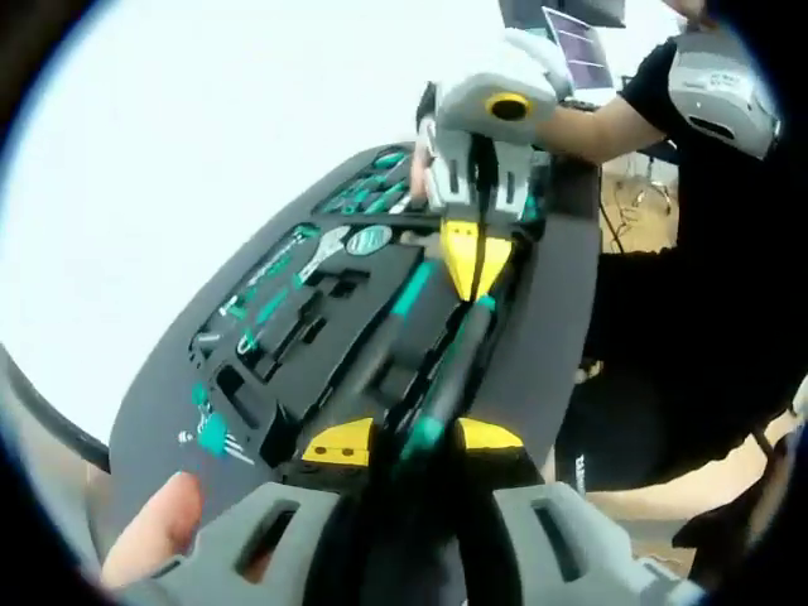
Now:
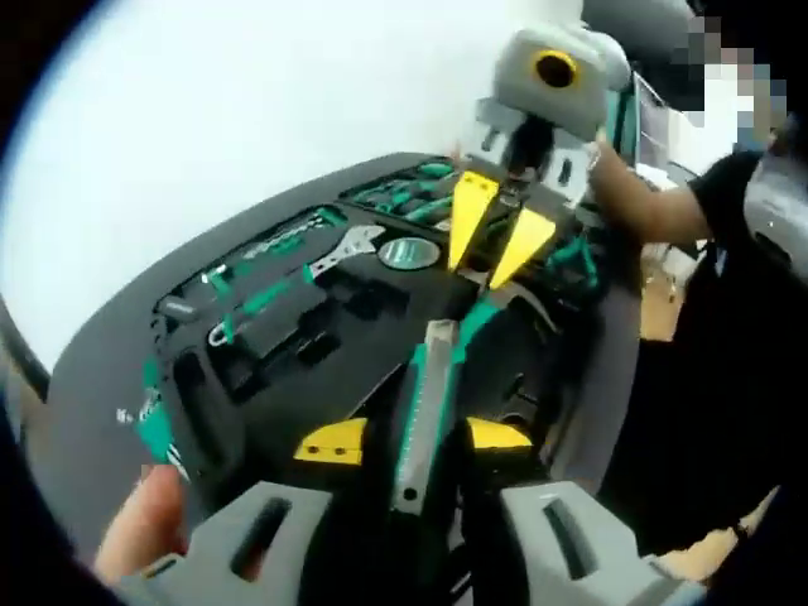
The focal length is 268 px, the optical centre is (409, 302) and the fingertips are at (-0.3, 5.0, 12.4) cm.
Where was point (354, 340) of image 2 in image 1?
[337, 315]
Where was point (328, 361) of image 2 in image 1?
[321, 334]
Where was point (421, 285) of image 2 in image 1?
[380, 262]
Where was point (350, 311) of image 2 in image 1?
[333, 296]
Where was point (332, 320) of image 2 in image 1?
[321, 305]
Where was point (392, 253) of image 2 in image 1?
[356, 244]
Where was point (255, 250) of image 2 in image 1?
[256, 276]
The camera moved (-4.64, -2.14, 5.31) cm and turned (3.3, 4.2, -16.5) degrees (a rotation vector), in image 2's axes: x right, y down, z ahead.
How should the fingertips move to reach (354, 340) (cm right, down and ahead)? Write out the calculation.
In image 1: (337, 315)
Lens distortion: small
Without the rotation = (337, 315) rotated by (-3.3, -4.2, 16.5) degrees = (313, 306)
Parallax in x = 313 - 354 = -41 px
Pixels from centre = 313 - 409 = -96 px
Depth = (focal length * move right - pixels from centre * move ahead) / parallax = (268 * (-4.64) - (-96) * 5.31) / (-41) = (-1243.52 - (-509.76)) / (-41) = -733.76 / (-41) = 17.9 cm
Right of the camera = (x - centre x) * depth / focal length = (354 - 409) * 17.9 / 268 = -3.7 cm
Down from the camera = (y - centre y) * depth / focal length = (340 - 302) * 17.9 / 268 = 2.5 cm
Offset = (right, down, depth) - fingertips = (-3.7, 2.5, 17.9) - (-0.3, 5.0, 12.4) = (-3.4, -2.5, 5.5) cm
Would the fingertips close on that exact spot? no
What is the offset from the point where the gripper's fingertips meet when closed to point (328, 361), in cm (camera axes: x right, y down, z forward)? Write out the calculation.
In image 1: (321, 334)
Lens distortion: small
Without the rotation = (321, 334) rotated by (-3.3, -4.2, 16.5) degrees = (290, 320)
Parallax in y = 320 - 361 = -41 px
Pixels from centre = 320 - 302 = 18 px
Depth = (focal length * move down - pixels from centre * move ahead) / parallax = (268 * (-2.14) - 18 * 5.31) / (-41) = (-573.52 - 95.58) / (-41) = -669.1 / (-41) = 16.3 cm
Right of the camera: about -5.1 cm
Down from the camera: about 3.8 cm
Offset = (right, down, depth) - fingertips = (-5.1, 3.8, 16.3) - (-0.3, 5.0, 12.4) = (-4.8, -1.2, 3.9) cm
Would the fingertips close on that exact spot? no
